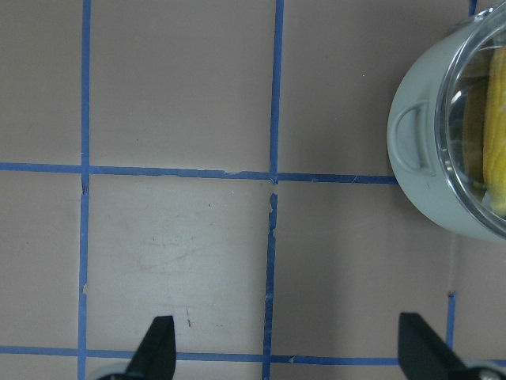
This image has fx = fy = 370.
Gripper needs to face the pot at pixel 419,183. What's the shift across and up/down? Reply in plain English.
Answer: Approximately 0.157 meters right and 0.041 meters up.
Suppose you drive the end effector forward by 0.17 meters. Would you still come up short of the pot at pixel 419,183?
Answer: yes
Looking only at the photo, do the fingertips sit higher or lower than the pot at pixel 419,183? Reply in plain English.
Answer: In the photo, the fingertips appear lower than the pot at pixel 419,183.
